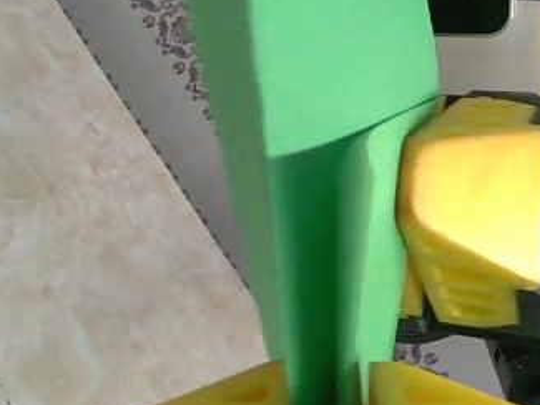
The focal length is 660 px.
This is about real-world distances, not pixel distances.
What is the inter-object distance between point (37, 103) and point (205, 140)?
8.72 inches

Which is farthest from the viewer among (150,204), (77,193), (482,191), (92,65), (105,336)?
(92,65)

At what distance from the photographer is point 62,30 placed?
0.63m

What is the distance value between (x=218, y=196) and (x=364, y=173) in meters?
0.65

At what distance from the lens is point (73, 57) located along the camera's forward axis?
2.052 feet

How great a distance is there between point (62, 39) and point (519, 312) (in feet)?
1.88

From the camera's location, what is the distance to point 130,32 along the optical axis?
718mm

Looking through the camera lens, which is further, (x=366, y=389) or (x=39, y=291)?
(x=39, y=291)

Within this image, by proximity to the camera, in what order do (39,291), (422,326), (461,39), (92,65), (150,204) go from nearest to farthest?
(422,326) → (461,39) → (39,291) → (150,204) → (92,65)

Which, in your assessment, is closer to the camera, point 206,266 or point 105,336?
point 105,336

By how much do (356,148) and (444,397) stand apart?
0.03 m

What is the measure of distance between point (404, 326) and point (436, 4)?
0.09m

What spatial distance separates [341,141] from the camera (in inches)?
3.36

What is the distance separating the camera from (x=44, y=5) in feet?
2.05

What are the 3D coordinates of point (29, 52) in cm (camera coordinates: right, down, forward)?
(-20.1, -12.7, 56.0)

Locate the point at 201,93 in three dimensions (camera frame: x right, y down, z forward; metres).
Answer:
(-0.073, -0.119, 0.713)

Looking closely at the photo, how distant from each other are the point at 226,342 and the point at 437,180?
48.8 centimetres

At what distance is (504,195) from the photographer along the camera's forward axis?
4.73 inches

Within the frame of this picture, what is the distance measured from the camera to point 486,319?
5.89 inches

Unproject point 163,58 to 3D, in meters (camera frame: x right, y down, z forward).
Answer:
(-0.115, -0.157, 0.715)

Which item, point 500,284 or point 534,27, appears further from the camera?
point 534,27

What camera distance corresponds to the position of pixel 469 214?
0.12 metres

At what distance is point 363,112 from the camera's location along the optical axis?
9.3 centimetres
